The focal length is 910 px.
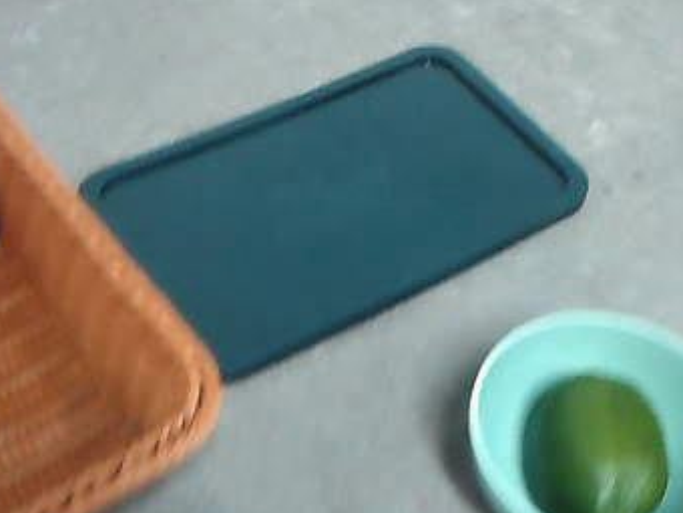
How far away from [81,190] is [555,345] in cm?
27.6

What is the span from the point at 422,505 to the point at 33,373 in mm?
197

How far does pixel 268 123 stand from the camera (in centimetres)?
56.8

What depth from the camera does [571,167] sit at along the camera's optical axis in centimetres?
55.4

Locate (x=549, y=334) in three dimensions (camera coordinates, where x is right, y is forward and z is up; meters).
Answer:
(0.097, 0.423, -0.037)

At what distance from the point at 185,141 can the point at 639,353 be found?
286 mm

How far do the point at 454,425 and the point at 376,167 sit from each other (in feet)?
0.574

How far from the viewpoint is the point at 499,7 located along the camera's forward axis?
2.167ft

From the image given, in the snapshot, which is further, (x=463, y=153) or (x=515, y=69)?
(x=515, y=69)

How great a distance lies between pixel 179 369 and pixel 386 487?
114 mm

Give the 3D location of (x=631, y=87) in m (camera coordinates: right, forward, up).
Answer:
(0.190, 0.613, 0.110)

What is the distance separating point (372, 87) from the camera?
595 mm

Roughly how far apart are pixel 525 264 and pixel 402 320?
0.269 ft

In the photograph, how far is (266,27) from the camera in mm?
633

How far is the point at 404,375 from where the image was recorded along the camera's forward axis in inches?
18.15

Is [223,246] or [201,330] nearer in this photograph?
[201,330]

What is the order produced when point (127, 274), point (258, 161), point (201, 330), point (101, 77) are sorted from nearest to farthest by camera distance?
point (127, 274) < point (201, 330) < point (258, 161) < point (101, 77)

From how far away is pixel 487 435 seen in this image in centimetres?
41.2

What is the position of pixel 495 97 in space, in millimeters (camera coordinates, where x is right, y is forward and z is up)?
(97, 591, 100)

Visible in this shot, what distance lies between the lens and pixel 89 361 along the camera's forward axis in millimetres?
437

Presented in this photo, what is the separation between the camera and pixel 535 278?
507 mm

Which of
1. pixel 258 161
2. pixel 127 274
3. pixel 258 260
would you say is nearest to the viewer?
pixel 127 274

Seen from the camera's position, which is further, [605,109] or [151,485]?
[605,109]
